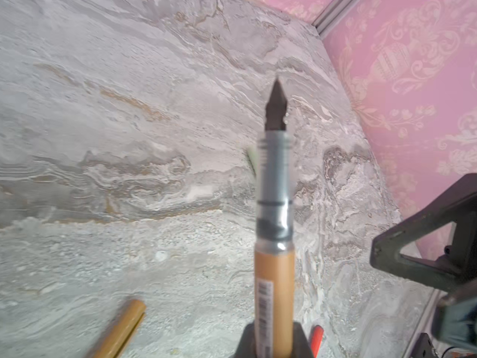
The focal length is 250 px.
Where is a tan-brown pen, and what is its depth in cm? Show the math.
Pixel: (274, 193)
Opposite edges: (254, 249), (293, 249)
Size in pixels = 293 - 254 = 39 px
Physical size ≈ 1.1 cm
Distance from the camera = focal length · physical size / size in pixels = 250 · 1.1 / 39 = 7.1 cm
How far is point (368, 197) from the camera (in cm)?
55.7
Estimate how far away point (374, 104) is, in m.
0.687
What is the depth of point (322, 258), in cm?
39.9
